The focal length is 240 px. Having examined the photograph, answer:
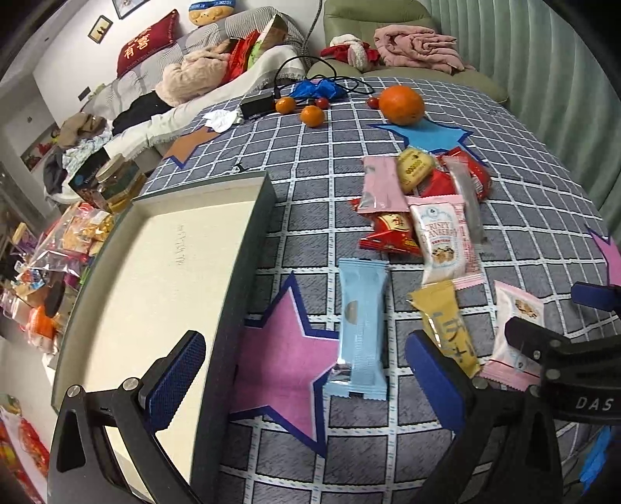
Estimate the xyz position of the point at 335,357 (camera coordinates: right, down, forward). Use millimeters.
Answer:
(20, 60, 146)

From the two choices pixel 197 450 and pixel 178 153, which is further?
pixel 178 153

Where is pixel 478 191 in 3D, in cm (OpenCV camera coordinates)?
(17.3, -7.3, 18.4)

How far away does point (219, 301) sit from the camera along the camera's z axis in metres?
0.180

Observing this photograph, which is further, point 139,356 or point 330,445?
point 139,356

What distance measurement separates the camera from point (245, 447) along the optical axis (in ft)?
0.387

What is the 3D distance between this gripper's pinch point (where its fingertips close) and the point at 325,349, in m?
0.033

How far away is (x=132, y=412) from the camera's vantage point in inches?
1.87

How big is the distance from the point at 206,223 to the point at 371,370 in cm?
20.9

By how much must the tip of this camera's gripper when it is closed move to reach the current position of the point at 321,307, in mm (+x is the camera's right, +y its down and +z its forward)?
(12, -4, 37)

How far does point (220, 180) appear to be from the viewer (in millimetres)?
227

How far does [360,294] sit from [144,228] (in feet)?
0.919

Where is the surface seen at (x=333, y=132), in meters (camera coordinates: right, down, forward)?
(0.041, -0.187, 0.300)

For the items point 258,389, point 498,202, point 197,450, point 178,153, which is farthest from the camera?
point 178,153

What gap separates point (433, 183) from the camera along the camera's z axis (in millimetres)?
189

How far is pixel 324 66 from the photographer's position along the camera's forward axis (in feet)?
2.564

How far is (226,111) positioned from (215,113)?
1.08 inches

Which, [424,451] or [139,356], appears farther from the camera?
[139,356]

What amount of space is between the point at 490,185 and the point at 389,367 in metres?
0.233

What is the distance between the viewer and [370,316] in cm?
14.4

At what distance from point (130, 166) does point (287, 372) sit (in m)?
0.469

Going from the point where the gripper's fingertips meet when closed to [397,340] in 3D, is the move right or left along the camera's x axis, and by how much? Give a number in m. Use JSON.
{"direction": "right", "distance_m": 0.062}

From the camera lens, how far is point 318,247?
0.196 m

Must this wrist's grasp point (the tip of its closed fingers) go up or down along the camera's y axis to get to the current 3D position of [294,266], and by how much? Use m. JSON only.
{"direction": "up", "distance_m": 0.033}

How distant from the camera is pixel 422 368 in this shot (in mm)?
85

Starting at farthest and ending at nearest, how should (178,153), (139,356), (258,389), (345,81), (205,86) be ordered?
(205,86) > (345,81) > (178,153) > (139,356) > (258,389)

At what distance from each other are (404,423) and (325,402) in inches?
2.04
